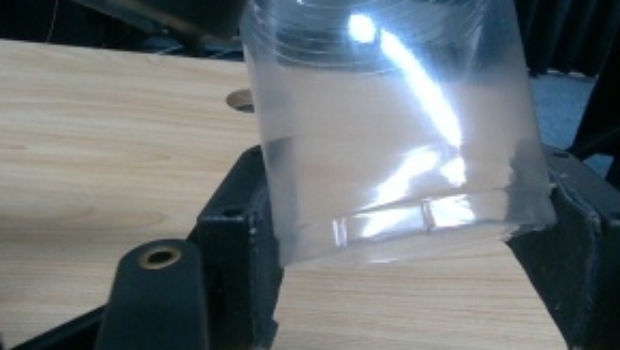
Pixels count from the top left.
What depth would a depth sensor at the camera report for pixel (238, 225)? (Unit: centimeters) Its depth is about 7.4 centimeters.
What's the range from the camera to pixel (246, 340)? (Unit: centimeters) The depth is 7.9 centimeters.
is pixel (603, 163) closer than 70 centimeters to the camera
Yes or no? no
Pixel (392, 65) to pixel (603, 163), how far? (Unit: centimeters) Somewhere around 153.1 centimeters.
In the actual world, pixel (488, 176) is how far from pixel (146, 259)? (Unit: centimeters) That's roughly 5.4 centimeters.
Please report the distance between the lens and pixel (409, 88). (Unit: centimeters) Estimated at 7.5 centimeters.
